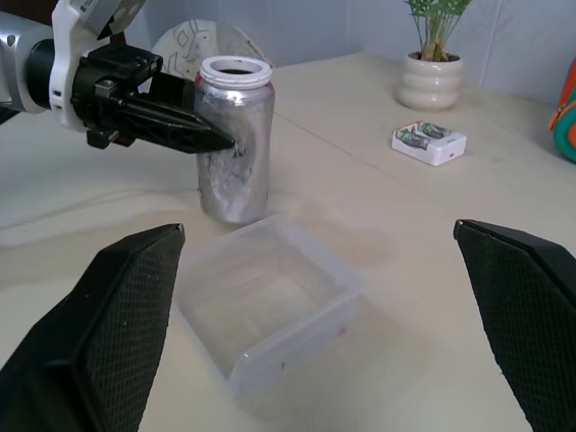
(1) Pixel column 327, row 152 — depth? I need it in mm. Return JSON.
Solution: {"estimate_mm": 540}
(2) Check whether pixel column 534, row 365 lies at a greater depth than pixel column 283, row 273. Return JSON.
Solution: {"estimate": false}
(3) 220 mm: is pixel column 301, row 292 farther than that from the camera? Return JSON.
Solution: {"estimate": true}
